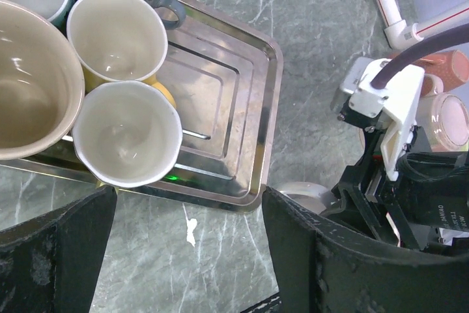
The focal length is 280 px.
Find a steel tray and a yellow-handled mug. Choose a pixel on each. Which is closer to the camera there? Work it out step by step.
Steel tray: pixel (219, 74), depth ≈ 38.2 cm
Yellow-handled mug: pixel (116, 30), depth ≈ 27.1 cm
Comparison: 27.1 < 38.2
Answer: yellow-handled mug
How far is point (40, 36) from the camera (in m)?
0.18
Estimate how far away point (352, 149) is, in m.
0.47
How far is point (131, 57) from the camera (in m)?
0.31
